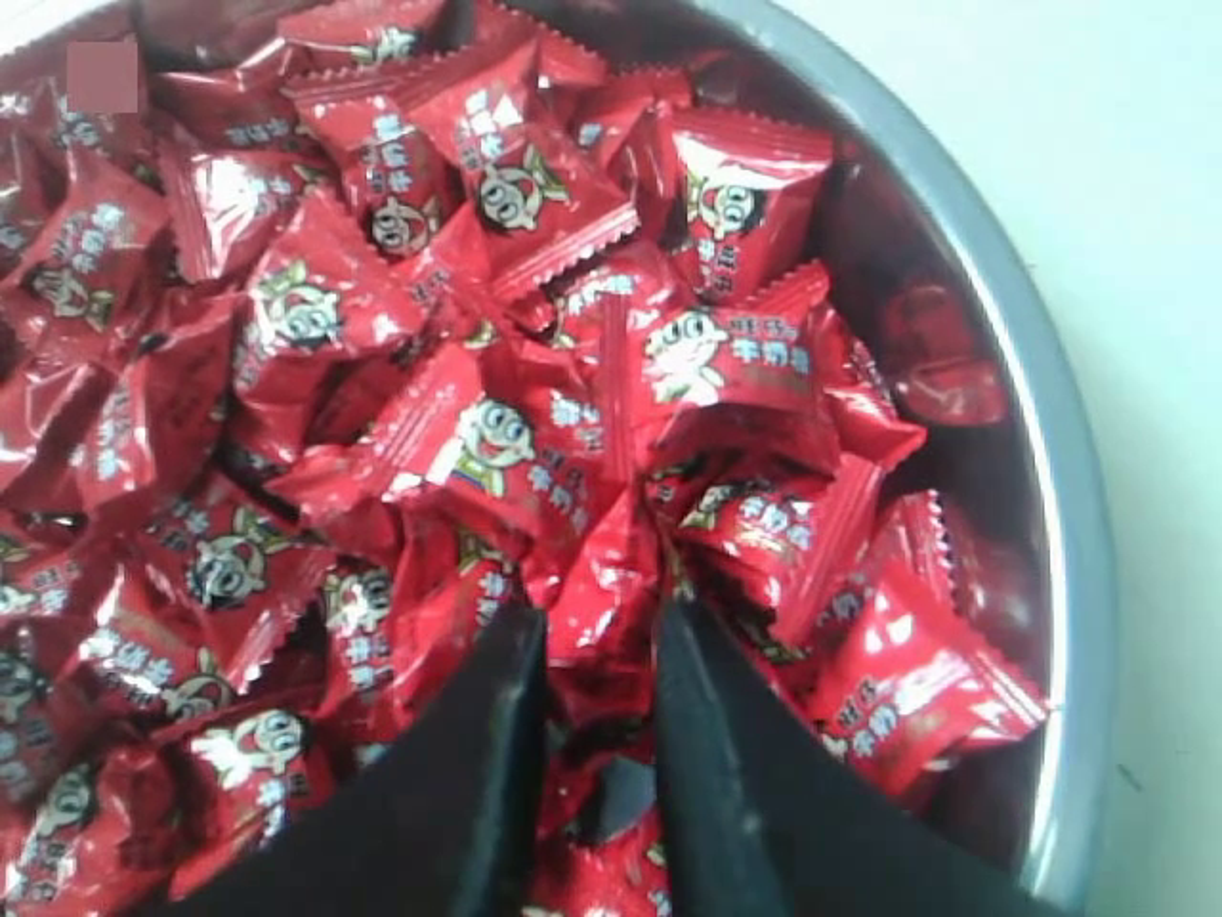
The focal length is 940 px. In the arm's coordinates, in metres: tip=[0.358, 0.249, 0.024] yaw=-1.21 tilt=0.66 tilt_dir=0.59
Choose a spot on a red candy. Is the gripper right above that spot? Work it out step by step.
Red candy: pixel (753, 170)
Spot straight below the gripper: (607, 668)
Gap right in the picture: about 0.020 m
Gap up in the picture: about 0.082 m
Picture right, in the arm's axes = (cos(yaw), sin(yaw)) = (cos(-1.21), sin(-1.21)) = (0.353, -0.936)
Picture up, in the arm's axes = (-sin(yaw), cos(yaw)) = (0.936, 0.353)
Move = gap right * picture right + gap up * picture up = 0.020 * (0.353, -0.936) + 0.082 * (0.936, 0.353) = (0.084, 0.010) m
Goal = tip + move = (0.358, 0.249) + (0.084, 0.010) = (0.442, 0.259) m
Length of the move = sqrt(0.084^2 + 0.010^2) = 0.085 m
Lined up (within 0.02 m)? 0.085 >= 0.02, so no
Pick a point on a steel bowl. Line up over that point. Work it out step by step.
Steel bowl: pixel (905, 218)
Spot straight below the gripper: (607, 668)
Gap right in the picture: about 0.044 m
Gap up in the picture: about 0.069 m
Picture right, in the arm's axes = (cos(yaw), sin(yaw)) = (cos(-1.21), sin(-1.21)) = (0.353, -0.936)
Picture up, in the arm's axes = (-sin(yaw), cos(yaw)) = (0.936, 0.353)
Move = gap right * picture right + gap up * picture up = 0.044 * (0.353, -0.936) + 0.069 * (0.936, 0.353) = (0.080, -0.017) m
Goal = tip + move = (0.358, 0.249) + (0.080, -0.017) = (0.438, 0.232) m
Length of the move = sqrt(0.080^2 + (-0.017)^2) = 0.082 m
Lined up already (within 0.02 m)? 0.082 >= 0.02, so no
